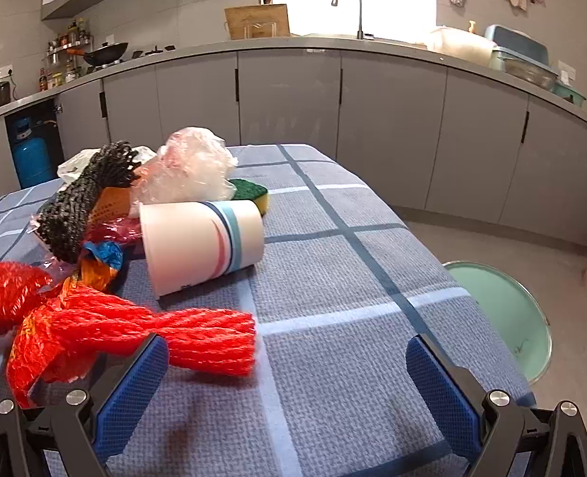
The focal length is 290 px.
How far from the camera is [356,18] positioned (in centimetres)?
122.7

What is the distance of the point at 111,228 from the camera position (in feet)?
0.729

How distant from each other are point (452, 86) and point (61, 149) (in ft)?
7.331

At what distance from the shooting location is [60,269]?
185mm

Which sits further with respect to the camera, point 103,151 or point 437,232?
point 437,232

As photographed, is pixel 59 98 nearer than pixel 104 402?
No

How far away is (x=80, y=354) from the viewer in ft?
0.374

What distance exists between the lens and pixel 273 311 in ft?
0.632

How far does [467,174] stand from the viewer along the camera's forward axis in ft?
3.624

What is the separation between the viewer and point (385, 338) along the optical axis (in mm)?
171

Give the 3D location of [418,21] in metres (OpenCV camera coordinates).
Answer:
(0.701, -1.226, 1.204)

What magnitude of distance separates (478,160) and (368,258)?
1.155m

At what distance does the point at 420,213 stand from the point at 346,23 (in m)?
1.099

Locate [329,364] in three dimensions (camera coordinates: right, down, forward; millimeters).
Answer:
(21, 71, 156)

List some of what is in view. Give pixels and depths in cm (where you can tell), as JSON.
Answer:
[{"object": "red plastic bag", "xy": [8, 299]}, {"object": "red foam net", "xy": [196, 335]}, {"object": "green-yellow sponge", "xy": [253, 192], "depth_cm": 29.0}, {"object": "green bin", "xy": [505, 313], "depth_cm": 37.4}, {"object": "tipped paper cup", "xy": [200, 242], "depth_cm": 18.8}]

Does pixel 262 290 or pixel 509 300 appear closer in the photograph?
pixel 262 290

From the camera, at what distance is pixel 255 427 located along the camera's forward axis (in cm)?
12.2

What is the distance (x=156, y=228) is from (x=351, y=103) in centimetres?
109.2
